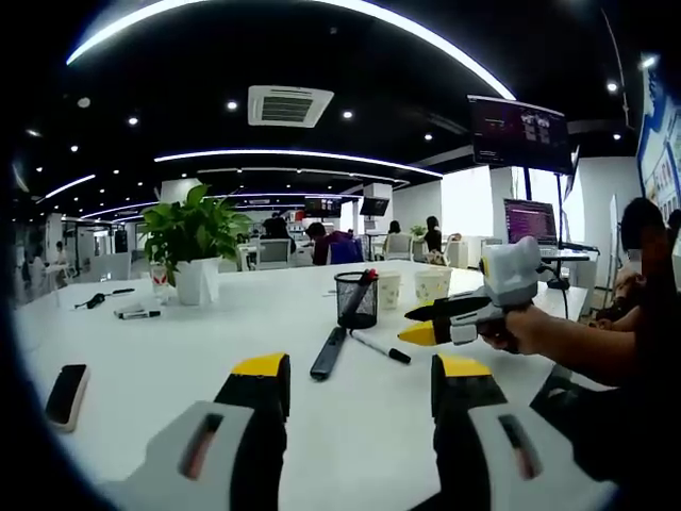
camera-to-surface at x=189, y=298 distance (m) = 0.51
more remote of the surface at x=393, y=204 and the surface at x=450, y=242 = surface at x=393, y=204
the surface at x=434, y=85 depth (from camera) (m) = 2.14
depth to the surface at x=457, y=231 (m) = 5.06
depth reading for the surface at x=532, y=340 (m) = 0.20
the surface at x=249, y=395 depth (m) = 0.07
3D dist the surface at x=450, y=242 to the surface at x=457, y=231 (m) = 0.66
